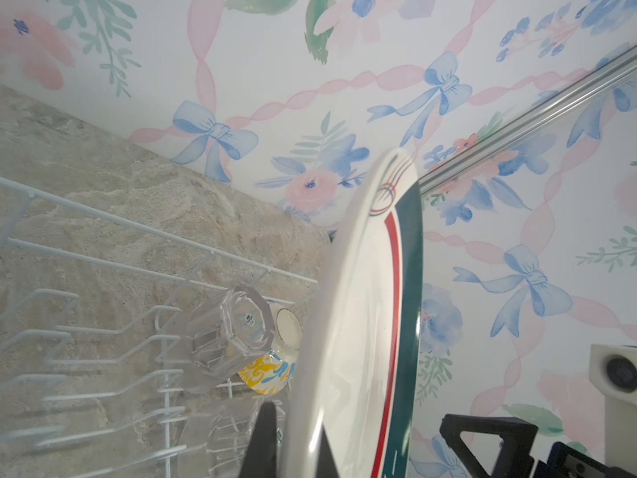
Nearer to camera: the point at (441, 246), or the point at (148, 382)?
point at (148, 382)

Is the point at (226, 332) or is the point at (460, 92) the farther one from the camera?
point at (460, 92)

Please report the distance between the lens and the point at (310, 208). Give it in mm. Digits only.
753

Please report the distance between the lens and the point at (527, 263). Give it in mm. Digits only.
676

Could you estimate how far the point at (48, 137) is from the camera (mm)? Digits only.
304

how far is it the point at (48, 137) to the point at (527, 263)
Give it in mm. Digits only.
834

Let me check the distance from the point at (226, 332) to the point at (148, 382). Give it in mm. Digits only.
110

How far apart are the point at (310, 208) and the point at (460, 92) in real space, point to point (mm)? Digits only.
373

